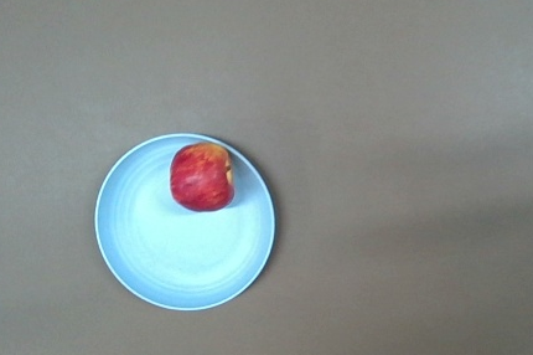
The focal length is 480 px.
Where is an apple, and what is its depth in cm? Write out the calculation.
Location: (202, 185)
Edge pixels: (202, 143), (202, 211)
Size in pixels = 211 − 143 = 68 px
Physical size ≈ 7.3 cm
Distance = focal length × physical size / size in pixels = 480 × 7.3 / 68 = 51.5 cm
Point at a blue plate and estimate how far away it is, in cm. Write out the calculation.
Location: (184, 260)
Edge pixels: (96, 222), (274, 222)
Size in pixels = 274 − 96 = 178 px
Physical size ≈ 19.9 cm
Distance = focal length × physical size / size in pixels = 480 × 19.9 / 178 = 53.7 cm
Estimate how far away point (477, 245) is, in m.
0.577
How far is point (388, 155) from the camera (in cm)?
55.9
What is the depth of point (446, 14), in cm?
54.2
